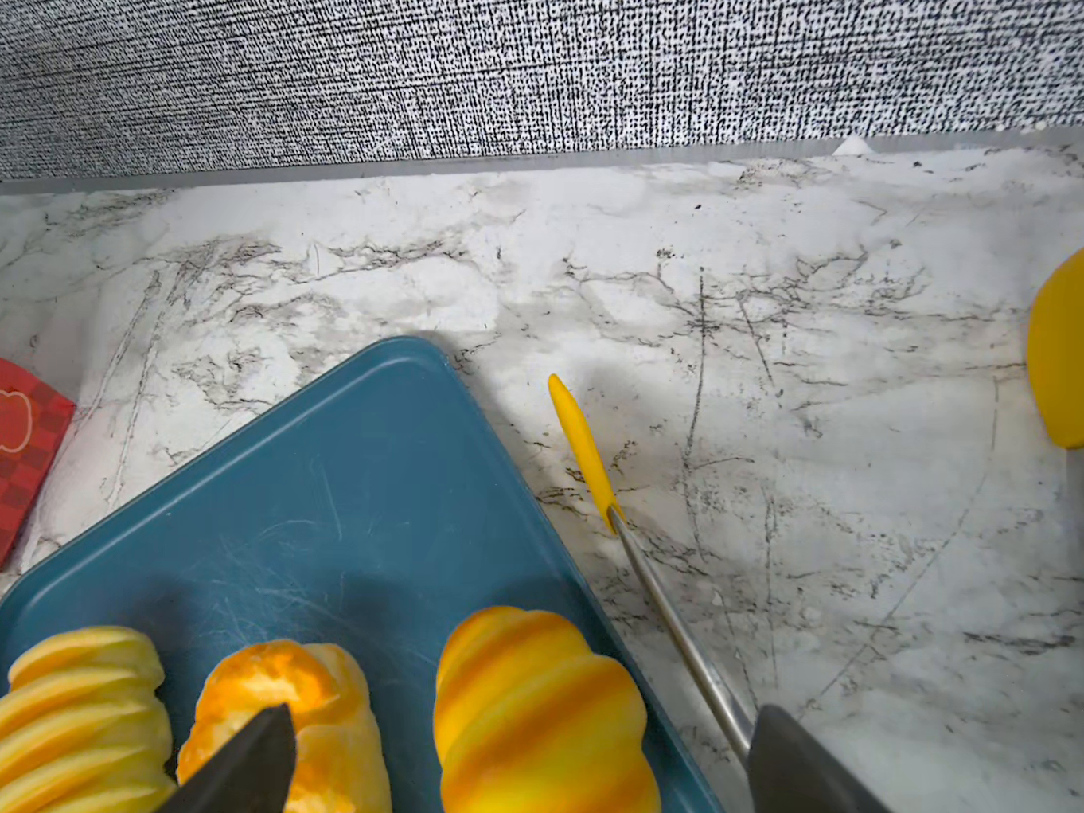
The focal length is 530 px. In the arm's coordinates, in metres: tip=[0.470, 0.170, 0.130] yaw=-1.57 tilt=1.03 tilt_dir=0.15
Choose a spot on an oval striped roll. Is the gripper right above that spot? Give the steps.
Oval striped roll: at (544, 770)
Where the gripper would land: (576, 759)
Error right in the picture ≈ -0.008 m
Error up in the picture ≈ -0.002 m
Picture right, in the arm's axes = (cos(yaw), sin(yaw)) = (cos(-1.57), sin(-1.57)) = (0.001, -1.000)
Picture up, in the arm's axes = (-sin(yaw), cos(yaw)) = (1.000, 0.001)
Move = error right * picture right + error up * picture up = -0.008 * (0.001, -1.000) + (-0.002) * (1.000, 0.001) = (-0.002, 0.008) m
New position = tip + move = (0.470, 0.170) + (-0.002, 0.008) = (0.468, 0.178) m
Length of the move = sqrt((-0.002)^2 + 0.008^2) = 0.008 m
Lined up (within 0.02 m)? 0.008 < 0.02, so yes
